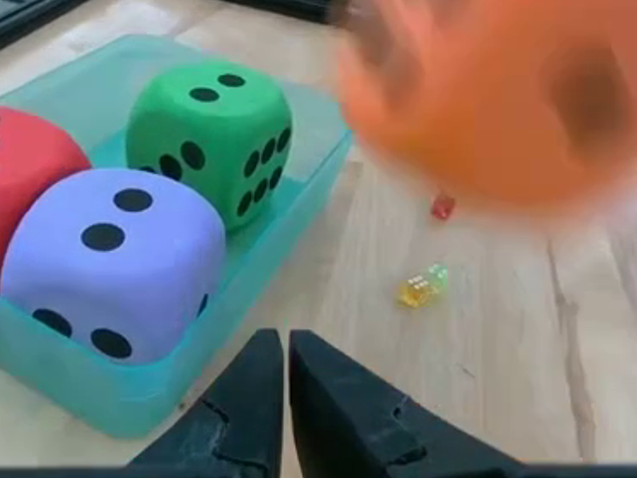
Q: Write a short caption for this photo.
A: Big colorful dice sit in a teal tray beside a few tiny dice on a wooden surface, with a blurry orange object close to the camera.
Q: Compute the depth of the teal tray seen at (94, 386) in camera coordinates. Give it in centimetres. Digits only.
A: 20.7
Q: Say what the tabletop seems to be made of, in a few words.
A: Light-colored wood or wood-look laminate
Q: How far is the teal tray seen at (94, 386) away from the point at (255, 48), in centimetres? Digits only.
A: 45.9
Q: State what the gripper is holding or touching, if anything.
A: The gripper's jaws appear closed and aren't holding anything.
